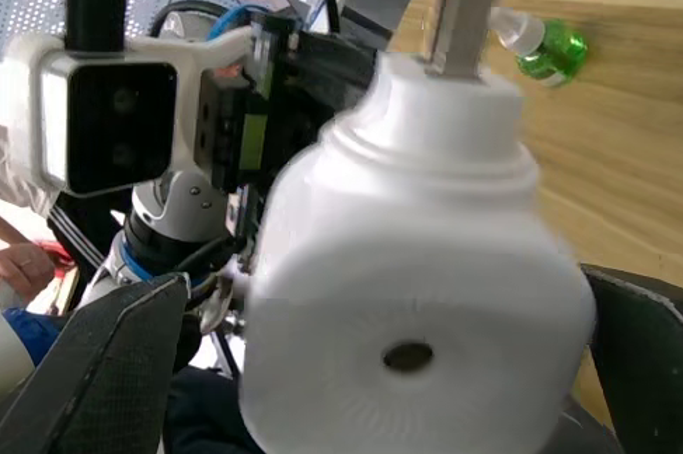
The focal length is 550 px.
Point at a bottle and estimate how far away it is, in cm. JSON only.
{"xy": [550, 49], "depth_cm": 38.8}
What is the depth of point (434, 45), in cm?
7.8
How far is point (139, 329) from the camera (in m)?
0.081
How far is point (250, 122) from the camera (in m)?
0.175
